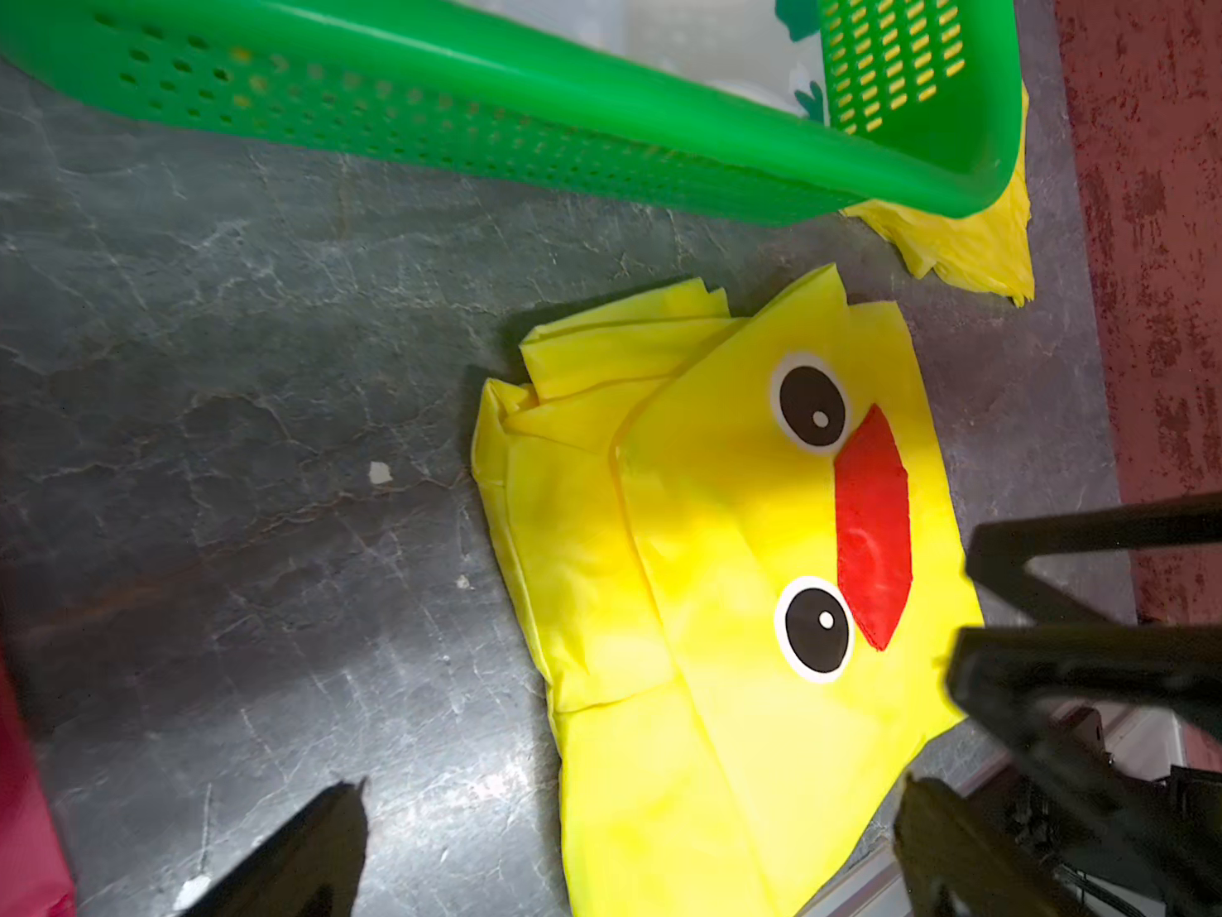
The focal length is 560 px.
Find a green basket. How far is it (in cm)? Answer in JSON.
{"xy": [409, 80], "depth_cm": 10.4}
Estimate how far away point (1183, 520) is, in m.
0.136
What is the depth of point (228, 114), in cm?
14.9
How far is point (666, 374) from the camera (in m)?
0.233
